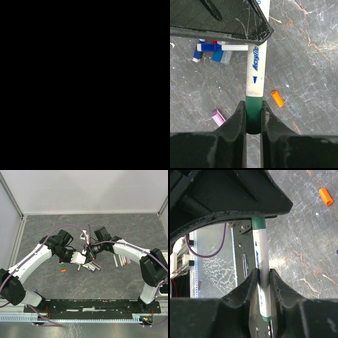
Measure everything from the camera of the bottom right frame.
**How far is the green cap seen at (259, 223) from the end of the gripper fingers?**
About 1.9 inches

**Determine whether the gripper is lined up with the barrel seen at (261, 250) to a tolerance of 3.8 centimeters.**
Yes

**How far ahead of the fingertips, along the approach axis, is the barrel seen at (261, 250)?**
About 0.3 inches

